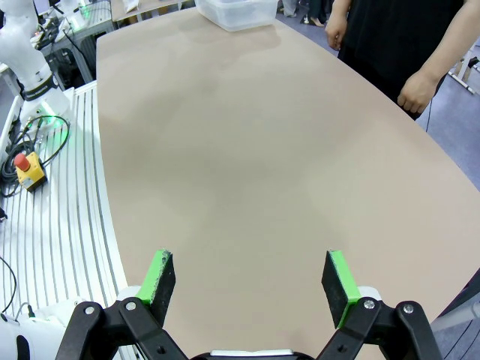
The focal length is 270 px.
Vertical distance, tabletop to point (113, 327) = 0.234 meters
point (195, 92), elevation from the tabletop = 0.000 meters
